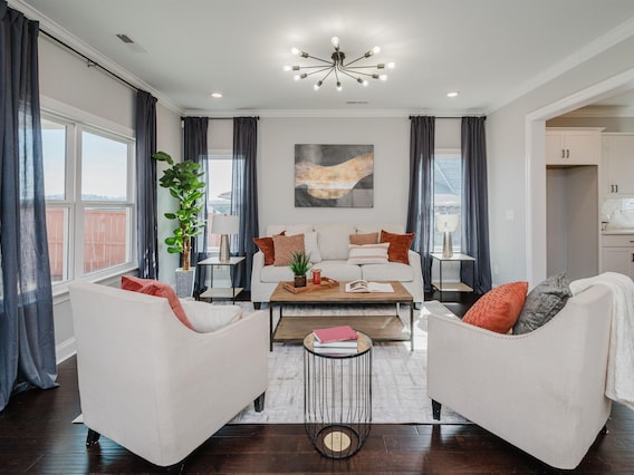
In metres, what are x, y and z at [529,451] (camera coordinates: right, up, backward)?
(0.97, -0.98, -1.56)

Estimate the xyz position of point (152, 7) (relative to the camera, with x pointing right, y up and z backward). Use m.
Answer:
(-1.23, 1.73, -2.67)

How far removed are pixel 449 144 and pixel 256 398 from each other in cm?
476

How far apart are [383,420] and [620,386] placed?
118cm

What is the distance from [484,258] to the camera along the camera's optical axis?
17.2 feet

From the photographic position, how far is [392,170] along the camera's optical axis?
214 inches

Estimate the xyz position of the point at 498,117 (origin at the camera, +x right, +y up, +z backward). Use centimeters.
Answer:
(263, 174, -496)

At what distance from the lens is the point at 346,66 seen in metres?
3.66

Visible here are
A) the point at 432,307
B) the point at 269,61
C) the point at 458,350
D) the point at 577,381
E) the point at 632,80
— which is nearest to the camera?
the point at 577,381

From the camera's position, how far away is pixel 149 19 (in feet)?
9.34

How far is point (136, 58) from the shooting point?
3.58 m

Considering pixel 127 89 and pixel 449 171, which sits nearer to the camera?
pixel 127 89

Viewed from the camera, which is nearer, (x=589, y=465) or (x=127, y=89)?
(x=589, y=465)

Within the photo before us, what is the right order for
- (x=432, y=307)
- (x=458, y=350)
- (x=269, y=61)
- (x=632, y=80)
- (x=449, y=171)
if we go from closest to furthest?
(x=458, y=350) → (x=632, y=80) → (x=269, y=61) → (x=432, y=307) → (x=449, y=171)

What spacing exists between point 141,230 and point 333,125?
3120mm

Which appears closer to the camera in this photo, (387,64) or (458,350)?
(458,350)

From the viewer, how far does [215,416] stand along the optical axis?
1.76 metres

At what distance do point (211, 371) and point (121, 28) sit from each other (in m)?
2.94

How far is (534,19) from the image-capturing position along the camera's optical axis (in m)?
2.75

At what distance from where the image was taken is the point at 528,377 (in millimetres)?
1530

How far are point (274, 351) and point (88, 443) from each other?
4.72 feet

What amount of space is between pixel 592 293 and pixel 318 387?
5.62ft

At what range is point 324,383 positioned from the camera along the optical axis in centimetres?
244
